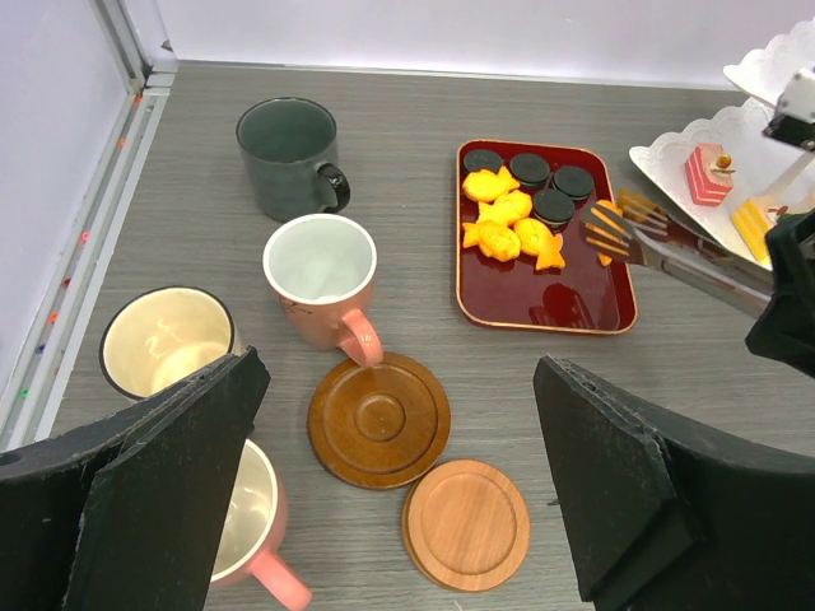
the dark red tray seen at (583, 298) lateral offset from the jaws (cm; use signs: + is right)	+17.3
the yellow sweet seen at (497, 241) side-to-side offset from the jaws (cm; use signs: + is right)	+9.1
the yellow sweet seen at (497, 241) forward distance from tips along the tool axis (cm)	27.8
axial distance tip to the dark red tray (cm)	23.0
